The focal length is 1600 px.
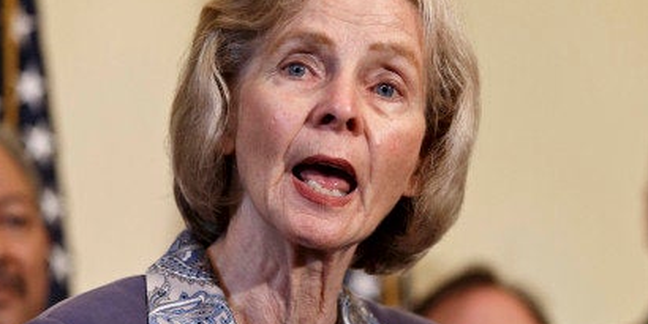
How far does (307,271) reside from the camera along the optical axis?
2.41 meters

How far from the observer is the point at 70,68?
4973mm

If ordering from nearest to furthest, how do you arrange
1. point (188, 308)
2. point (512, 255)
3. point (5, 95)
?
point (188, 308)
point (5, 95)
point (512, 255)

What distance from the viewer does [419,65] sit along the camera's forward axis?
244cm

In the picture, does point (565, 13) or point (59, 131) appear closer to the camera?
point (59, 131)

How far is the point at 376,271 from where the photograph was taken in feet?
8.80

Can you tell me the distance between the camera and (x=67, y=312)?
7.17ft

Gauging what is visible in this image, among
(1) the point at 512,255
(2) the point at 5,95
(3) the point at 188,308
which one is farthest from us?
(1) the point at 512,255

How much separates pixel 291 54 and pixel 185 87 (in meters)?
0.20

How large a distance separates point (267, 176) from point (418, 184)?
35 cm

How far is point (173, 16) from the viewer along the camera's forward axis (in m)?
5.12

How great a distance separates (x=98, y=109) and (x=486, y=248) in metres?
1.52

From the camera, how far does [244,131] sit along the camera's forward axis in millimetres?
2373

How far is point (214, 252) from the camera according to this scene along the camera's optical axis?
97.5 inches

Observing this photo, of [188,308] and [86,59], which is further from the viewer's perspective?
[86,59]

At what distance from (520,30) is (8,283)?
7.47 ft

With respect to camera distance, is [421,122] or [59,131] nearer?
[421,122]

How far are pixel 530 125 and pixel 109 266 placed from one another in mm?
1682

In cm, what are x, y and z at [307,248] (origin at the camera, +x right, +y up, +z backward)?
(-2, -13, -239)

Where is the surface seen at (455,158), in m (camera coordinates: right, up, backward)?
(0.21, 0.01, -2.57)

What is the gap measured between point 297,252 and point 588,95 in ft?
12.0

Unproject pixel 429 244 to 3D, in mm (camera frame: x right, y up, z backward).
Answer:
(174, -136, -2645)

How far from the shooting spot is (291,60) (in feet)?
7.75
